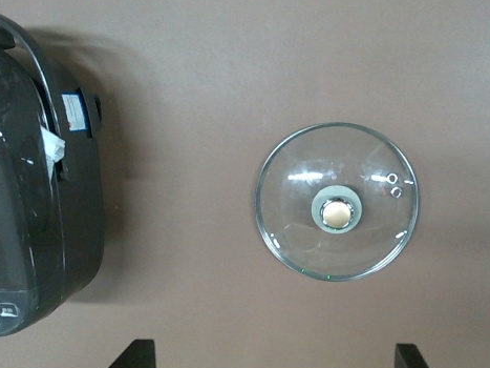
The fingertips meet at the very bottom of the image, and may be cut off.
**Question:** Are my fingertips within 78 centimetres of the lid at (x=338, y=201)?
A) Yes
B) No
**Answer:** A)

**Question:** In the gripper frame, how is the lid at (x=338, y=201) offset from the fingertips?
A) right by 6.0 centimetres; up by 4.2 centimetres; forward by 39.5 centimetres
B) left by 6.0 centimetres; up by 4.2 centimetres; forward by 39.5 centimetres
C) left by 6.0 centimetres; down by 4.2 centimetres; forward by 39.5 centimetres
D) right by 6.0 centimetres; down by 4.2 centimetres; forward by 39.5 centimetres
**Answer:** A)

